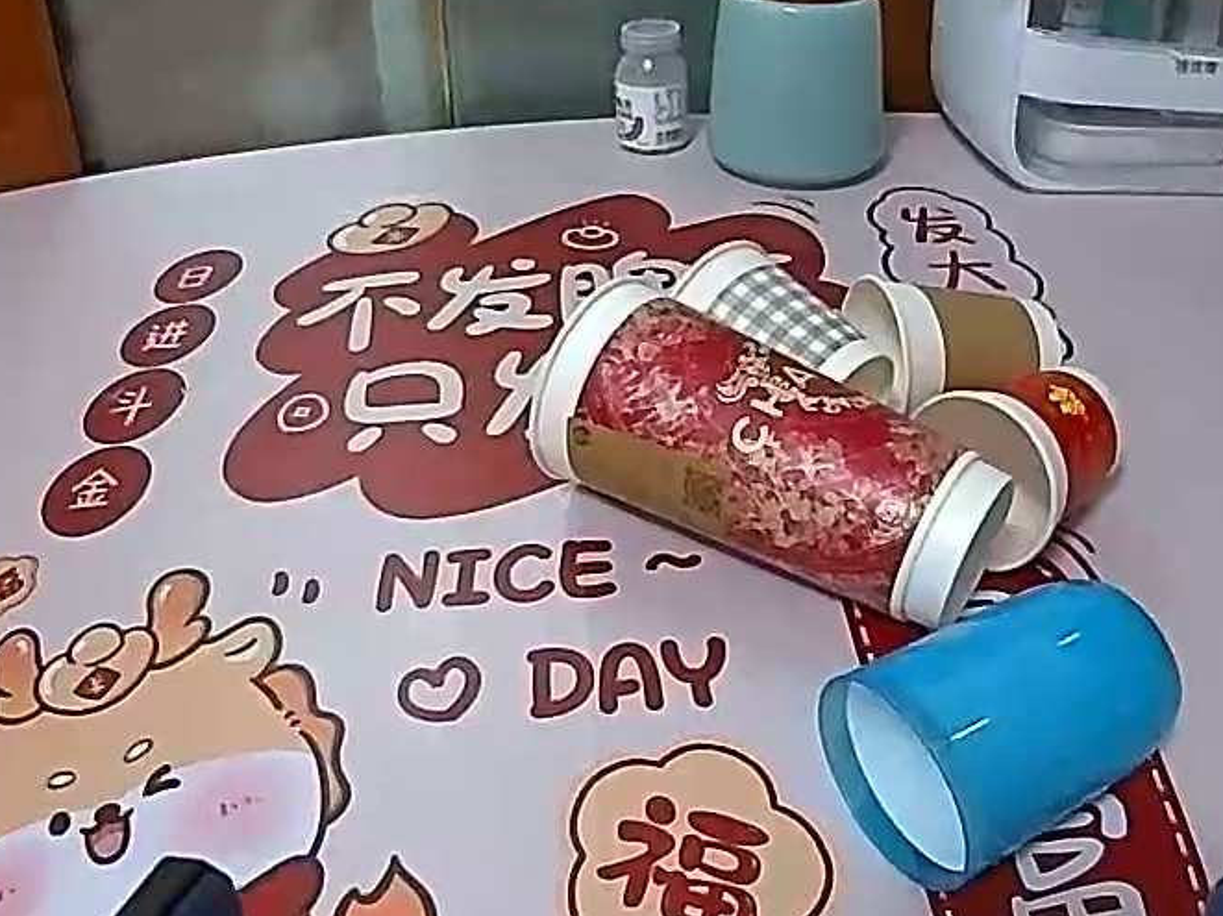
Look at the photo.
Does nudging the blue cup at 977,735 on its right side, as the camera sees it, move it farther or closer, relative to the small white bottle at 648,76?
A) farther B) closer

B)

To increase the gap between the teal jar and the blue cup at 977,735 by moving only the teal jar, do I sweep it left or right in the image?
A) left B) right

A)

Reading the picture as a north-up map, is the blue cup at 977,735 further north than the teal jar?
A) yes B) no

B)

